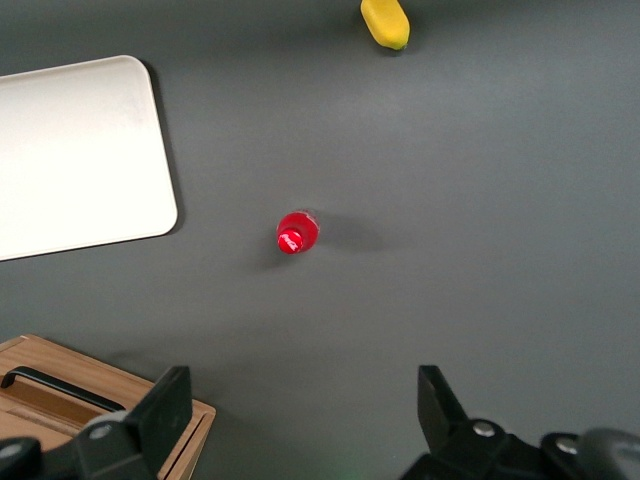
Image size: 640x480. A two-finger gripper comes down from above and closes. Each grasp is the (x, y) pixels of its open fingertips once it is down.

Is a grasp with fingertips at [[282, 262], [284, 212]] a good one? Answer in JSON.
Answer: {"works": true}

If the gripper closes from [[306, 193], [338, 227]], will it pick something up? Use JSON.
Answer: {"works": false, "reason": "misses"}

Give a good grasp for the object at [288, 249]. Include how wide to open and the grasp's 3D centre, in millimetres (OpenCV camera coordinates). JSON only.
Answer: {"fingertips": [[275, 221], [317, 248]], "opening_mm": 57, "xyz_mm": [-32, -6, 446]}

